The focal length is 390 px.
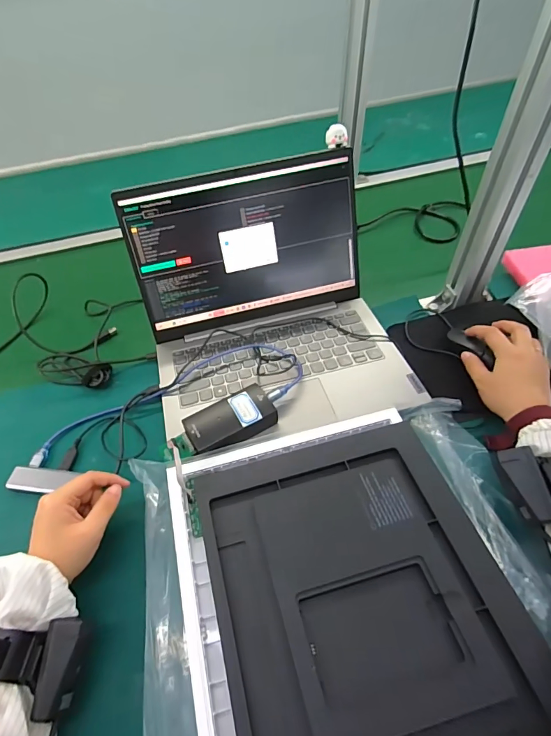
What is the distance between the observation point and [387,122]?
1159 millimetres

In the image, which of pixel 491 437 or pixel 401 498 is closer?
pixel 401 498

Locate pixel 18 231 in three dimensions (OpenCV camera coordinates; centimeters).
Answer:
(-82.6, -43.4, 123.8)

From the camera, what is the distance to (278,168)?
1.757 ft

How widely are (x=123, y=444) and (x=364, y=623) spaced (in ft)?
1.054

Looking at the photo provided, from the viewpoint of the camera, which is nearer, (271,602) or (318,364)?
(271,602)

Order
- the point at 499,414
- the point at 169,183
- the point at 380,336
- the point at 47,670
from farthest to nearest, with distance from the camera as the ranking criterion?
the point at 380,336 → the point at 169,183 → the point at 499,414 → the point at 47,670

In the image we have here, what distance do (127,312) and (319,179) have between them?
36.5cm

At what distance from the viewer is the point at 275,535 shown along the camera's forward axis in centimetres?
36.6

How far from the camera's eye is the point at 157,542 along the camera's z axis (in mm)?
390

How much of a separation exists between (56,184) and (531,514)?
4.895 ft

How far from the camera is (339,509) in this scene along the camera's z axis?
1.259ft

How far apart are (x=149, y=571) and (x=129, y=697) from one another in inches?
3.85

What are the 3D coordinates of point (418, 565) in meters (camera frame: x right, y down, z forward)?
(0.126, 0.176, 0.346)

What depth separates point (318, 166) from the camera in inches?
21.56

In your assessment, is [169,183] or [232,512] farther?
[169,183]

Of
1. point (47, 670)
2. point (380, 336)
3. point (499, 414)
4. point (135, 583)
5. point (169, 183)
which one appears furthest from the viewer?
point (380, 336)

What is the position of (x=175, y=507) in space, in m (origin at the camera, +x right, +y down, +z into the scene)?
(-0.104, 0.145, 0.395)

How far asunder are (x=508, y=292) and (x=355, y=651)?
54.7 cm

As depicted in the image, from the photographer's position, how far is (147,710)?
30.1 cm

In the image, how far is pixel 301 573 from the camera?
0.345 m

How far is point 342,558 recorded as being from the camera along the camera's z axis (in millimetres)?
355

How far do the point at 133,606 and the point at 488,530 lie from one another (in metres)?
0.352
